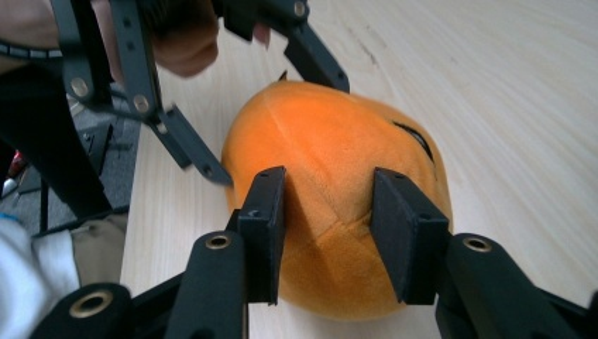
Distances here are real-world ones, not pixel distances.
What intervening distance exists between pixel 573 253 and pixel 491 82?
0.599 feet

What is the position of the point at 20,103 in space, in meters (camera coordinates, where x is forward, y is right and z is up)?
(0.345, -0.315, 0.076)

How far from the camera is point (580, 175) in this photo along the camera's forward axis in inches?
9.01

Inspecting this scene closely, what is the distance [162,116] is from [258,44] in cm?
31.1

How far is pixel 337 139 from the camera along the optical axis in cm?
10.2

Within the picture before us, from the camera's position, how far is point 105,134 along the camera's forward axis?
1339 millimetres

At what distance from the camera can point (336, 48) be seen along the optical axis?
14.73 inches

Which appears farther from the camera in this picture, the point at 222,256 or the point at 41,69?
the point at 41,69

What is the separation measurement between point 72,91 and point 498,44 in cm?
40.9

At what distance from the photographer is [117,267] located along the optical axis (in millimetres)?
304

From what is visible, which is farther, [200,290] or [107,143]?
[107,143]

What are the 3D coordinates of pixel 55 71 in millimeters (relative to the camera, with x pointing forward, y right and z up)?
(303, -242, 99)

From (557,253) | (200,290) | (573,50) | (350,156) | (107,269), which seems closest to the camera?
(200,290)

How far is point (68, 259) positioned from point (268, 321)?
24.3 cm

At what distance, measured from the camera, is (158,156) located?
28.6 centimetres

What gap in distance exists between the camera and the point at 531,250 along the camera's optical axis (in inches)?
7.75

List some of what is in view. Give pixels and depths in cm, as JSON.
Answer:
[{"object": "plush", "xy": [332, 198], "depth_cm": 9.4}]

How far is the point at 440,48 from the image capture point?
353 millimetres
